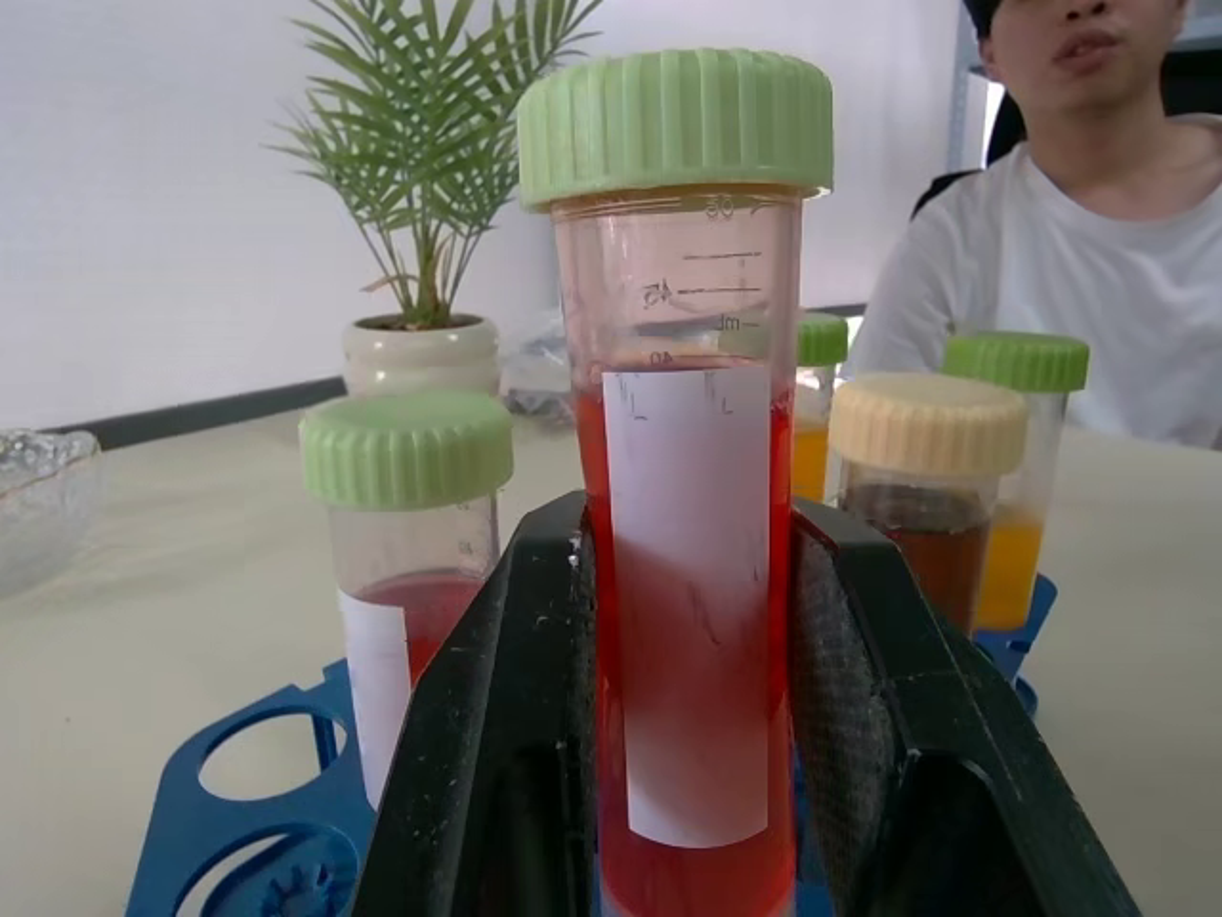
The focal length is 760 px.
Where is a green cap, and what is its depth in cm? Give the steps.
Location: (426, 449)
Endpoints: (301, 459), (511, 445)
Span in pixels = √((511 - 301)² + (459 - 445)²) = 210 px
Physical span ≈ 3.4 cm
Depth = focal length · physical span / span in pixels = 760 · 3.4 / 210 = 12.3 cm
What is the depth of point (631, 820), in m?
0.093
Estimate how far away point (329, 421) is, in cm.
12.4
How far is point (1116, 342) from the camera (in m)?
0.748
